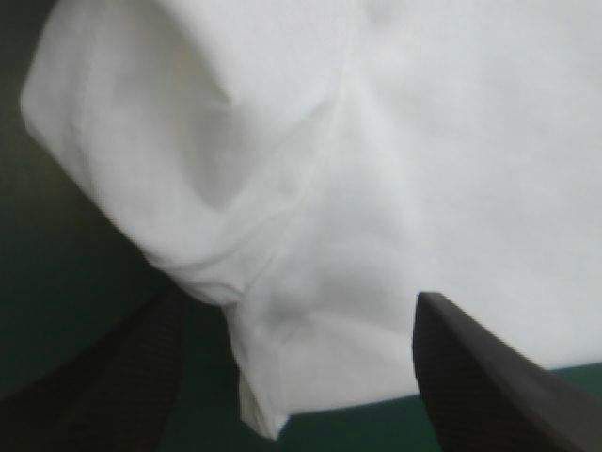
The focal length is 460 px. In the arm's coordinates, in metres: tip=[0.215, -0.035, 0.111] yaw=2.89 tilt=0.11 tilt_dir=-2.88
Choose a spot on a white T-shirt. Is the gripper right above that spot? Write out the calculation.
White T-shirt: pixel (318, 160)
Going straight down, the gripper lands at: (292, 270)
Gap right in the picture ≈ 0.009 m
Gap up in the picture ≈ 0.035 m
Picture right, in the arm's axes = (cos(yaw), sin(yaw)) = (cos(2.89), sin(2.89)) = (-0.969, 0.249)
Picture up, in the arm's axes = (-sin(yaw), cos(yaw)) = (-0.249, -0.969)
Move = gap right × picture right + gap up × picture up = 0.009 × (-0.969, 0.249) + 0.035 × (-0.249, -0.969) = (-0.017, -0.032) m
Target = tip + move = (0.215, -0.035) + (-0.017, -0.032) = (0.198, -0.067) m
Length of the move = √((-0.017)² + (-0.032)²) = 0.036 m
Lined up (within 0.02 m)? 0.036 ≥ 0.02, so no
